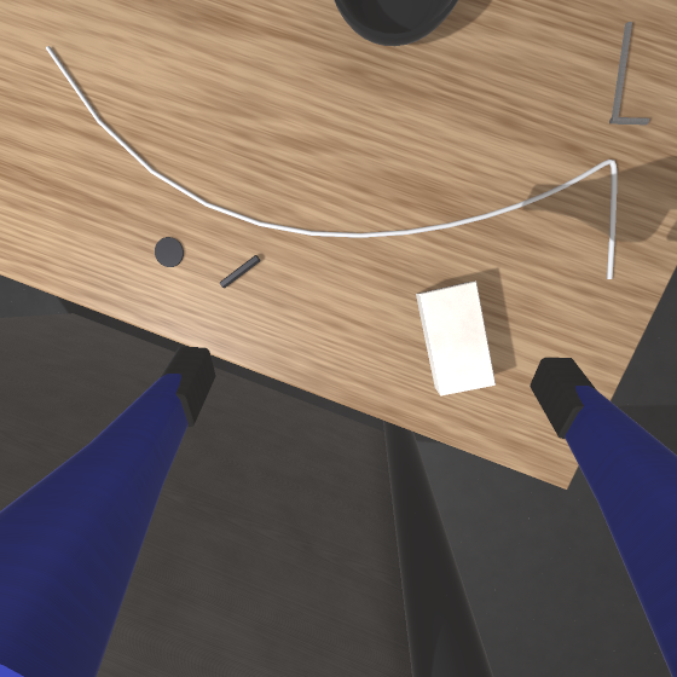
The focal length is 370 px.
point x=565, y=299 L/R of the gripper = right
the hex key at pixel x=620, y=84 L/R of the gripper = right
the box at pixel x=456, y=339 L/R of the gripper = right
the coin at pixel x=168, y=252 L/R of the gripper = left
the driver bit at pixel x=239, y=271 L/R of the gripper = left
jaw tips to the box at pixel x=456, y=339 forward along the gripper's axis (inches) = 5.2
